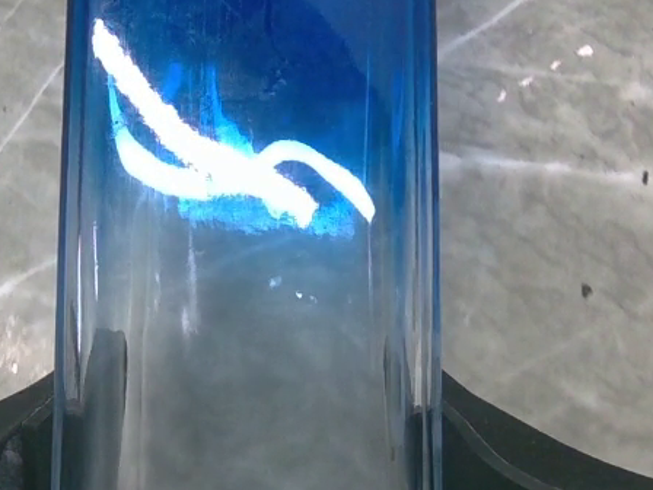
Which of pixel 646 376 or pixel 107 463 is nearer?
pixel 107 463

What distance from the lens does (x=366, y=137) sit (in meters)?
0.100

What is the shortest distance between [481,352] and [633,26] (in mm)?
110

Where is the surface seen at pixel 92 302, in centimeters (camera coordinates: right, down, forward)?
(-3.6, 0.9, 9.4)

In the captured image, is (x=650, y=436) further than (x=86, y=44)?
Yes

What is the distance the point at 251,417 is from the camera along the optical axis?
9.5 cm

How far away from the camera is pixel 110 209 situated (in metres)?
0.095

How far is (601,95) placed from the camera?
0.647 feet

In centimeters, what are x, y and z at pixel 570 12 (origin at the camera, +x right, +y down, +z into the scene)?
(7.4, -7.1, 20.1)

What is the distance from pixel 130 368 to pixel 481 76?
5.74 inches

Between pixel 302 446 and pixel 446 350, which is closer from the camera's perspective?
pixel 302 446

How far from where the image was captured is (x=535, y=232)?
189 millimetres

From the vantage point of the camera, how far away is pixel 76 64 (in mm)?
97

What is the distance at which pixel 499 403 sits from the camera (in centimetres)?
18.1

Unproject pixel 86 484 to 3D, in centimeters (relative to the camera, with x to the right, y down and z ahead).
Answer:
(-3.8, 3.7, 9.4)

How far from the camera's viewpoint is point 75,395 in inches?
4.04

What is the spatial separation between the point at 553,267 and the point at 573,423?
0.045 metres

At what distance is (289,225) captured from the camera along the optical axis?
0.318ft

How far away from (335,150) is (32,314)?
0.123m

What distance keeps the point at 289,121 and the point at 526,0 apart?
0.441ft

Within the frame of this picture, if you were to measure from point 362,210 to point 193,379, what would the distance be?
3.7 centimetres
